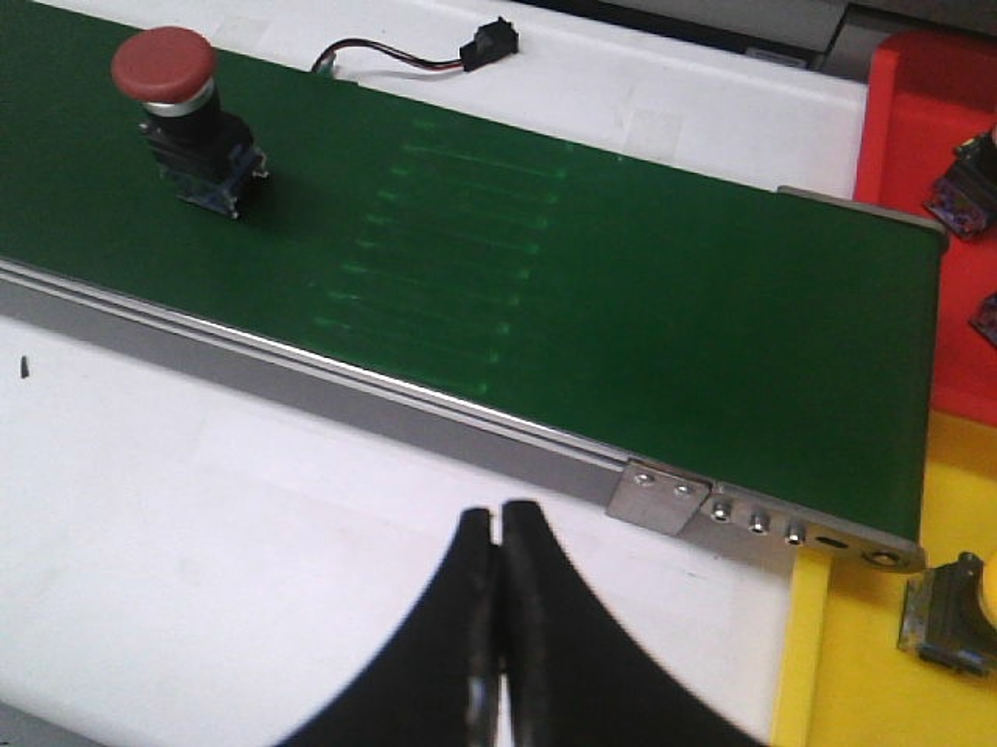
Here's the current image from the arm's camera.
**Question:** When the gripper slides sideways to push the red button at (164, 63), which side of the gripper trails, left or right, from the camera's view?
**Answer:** right

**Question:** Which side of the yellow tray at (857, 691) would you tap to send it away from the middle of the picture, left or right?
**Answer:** left

